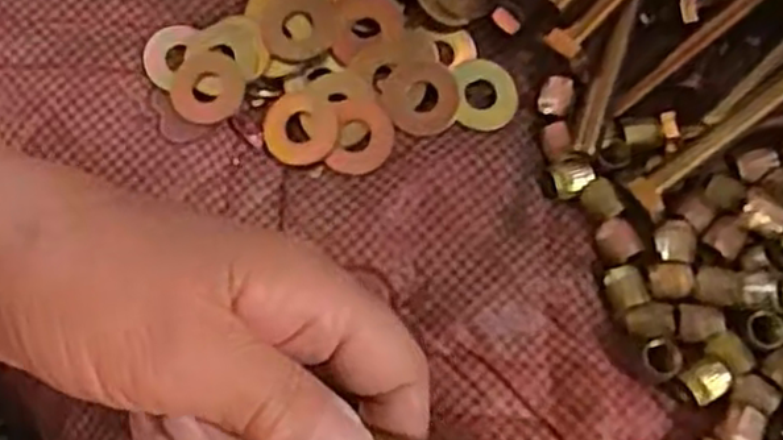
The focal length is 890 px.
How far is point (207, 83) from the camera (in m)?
0.291
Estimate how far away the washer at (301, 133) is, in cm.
28.9
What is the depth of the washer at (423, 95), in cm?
28.8
